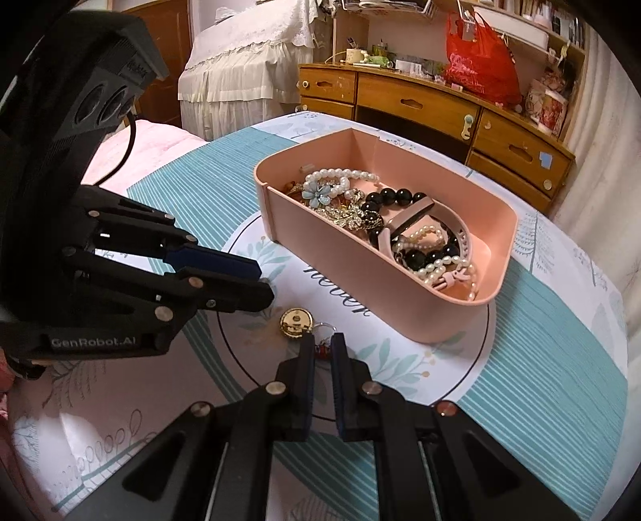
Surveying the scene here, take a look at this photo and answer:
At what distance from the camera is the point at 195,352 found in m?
0.126

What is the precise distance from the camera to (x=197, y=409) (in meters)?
0.063

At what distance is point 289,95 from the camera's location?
1014 millimetres

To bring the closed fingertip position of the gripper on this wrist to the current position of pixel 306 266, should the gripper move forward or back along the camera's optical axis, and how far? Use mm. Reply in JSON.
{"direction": "forward", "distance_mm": 36}

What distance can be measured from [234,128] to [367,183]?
1.460 meters

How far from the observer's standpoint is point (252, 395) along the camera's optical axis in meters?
0.073

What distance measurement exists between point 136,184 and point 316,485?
0.393 meters

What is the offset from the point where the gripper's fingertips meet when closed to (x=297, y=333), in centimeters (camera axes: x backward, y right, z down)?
(-0.3, -1.4, -0.5)

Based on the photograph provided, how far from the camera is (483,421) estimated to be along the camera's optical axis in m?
0.097

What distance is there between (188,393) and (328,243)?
116 millimetres

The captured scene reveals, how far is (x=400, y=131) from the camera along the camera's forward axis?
0.785 metres

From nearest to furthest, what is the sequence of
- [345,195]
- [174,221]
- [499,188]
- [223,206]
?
[174,221], [345,195], [223,206], [499,188]

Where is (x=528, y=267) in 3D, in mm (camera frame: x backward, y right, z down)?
(-166, 191, -8)

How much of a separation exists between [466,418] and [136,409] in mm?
166

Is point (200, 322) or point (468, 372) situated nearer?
point (468, 372)

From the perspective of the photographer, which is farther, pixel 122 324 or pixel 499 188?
pixel 499 188

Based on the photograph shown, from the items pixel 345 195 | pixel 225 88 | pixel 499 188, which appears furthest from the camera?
pixel 225 88

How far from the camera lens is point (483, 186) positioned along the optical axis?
0.248 meters

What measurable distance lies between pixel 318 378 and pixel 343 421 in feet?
0.172

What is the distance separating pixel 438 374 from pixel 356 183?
0.184 metres

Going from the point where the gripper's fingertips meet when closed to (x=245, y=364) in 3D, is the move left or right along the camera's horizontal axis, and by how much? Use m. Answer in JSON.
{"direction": "left", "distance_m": 0.043}

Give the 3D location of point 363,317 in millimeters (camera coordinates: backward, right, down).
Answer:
(-142, 25, 24)

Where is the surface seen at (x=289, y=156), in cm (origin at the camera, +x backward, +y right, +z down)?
(-17.9, -2.6, -9.6)

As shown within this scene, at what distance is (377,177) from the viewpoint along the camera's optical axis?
21.7 centimetres

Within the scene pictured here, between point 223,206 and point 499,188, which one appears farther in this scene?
point 499,188

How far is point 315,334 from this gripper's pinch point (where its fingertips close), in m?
0.008

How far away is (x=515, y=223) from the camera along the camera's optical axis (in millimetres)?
131
